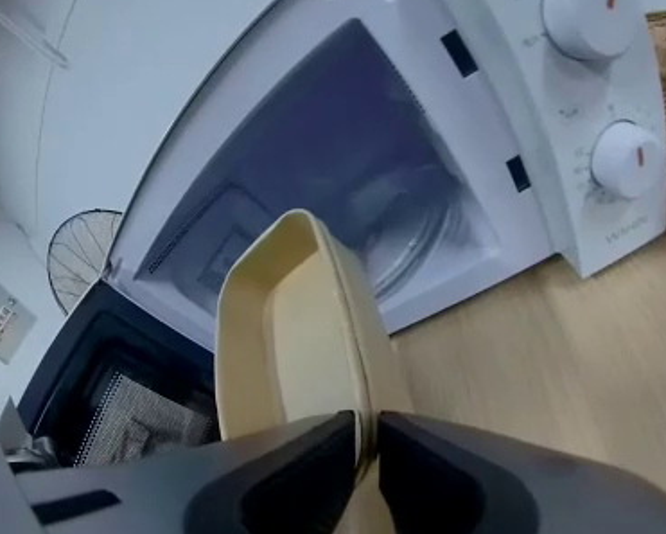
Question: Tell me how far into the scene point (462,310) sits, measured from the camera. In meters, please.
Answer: It's 0.233 m away.

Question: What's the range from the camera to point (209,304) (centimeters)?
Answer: It's 32.4 cm away.

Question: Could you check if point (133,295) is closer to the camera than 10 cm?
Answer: no

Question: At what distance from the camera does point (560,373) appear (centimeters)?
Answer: The camera is 14.3 cm from point (560,373).

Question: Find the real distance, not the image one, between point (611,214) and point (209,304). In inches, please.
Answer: Somewhere around 15.5 in.

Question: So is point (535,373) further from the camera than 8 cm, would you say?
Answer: yes

